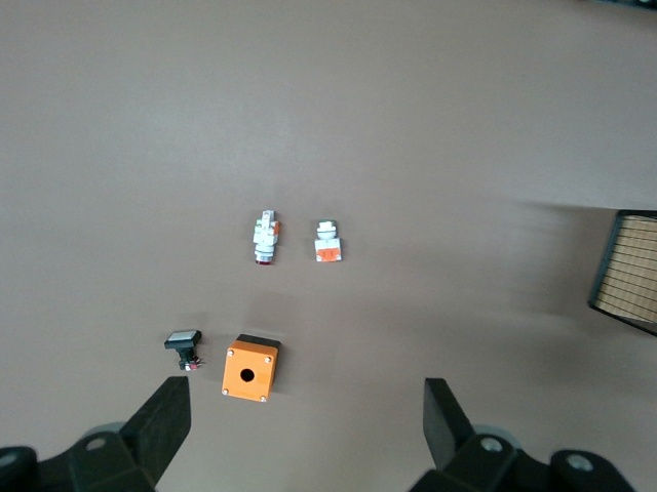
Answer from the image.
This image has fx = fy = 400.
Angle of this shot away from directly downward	8 degrees
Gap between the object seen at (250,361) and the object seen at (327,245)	6 inches
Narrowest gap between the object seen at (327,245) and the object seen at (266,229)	2 inches
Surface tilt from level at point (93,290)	0 degrees
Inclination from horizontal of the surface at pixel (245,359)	2 degrees
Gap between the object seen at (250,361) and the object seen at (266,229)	5 inches
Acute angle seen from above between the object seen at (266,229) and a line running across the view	89 degrees
